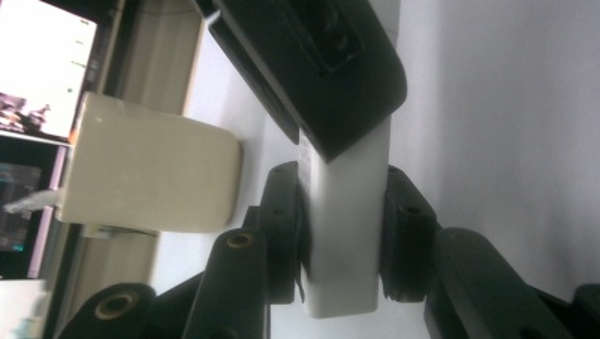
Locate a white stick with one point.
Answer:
[344, 214]

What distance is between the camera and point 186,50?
1693 mm

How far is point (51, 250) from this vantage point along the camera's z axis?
145.5 centimetres

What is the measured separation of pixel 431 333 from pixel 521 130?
7.0cm

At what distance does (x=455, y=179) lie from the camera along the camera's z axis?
0.380 ft

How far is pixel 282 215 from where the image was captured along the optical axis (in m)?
0.079

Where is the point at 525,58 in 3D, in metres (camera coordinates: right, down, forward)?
(0.074, -0.036, 0.105)

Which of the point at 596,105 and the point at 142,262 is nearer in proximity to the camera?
the point at 596,105

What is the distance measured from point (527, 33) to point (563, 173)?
0.159 ft

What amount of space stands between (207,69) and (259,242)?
35.3 centimetres

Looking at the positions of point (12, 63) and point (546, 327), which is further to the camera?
point (12, 63)

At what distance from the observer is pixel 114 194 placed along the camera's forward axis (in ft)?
0.643

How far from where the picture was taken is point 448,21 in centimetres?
13.1

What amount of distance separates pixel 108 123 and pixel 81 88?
5.759 feet

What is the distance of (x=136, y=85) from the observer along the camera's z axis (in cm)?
154.1

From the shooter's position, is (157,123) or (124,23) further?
(124,23)

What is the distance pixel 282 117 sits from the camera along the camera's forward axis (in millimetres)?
101

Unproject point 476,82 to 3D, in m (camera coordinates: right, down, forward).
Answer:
(0.064, -0.031, 0.116)
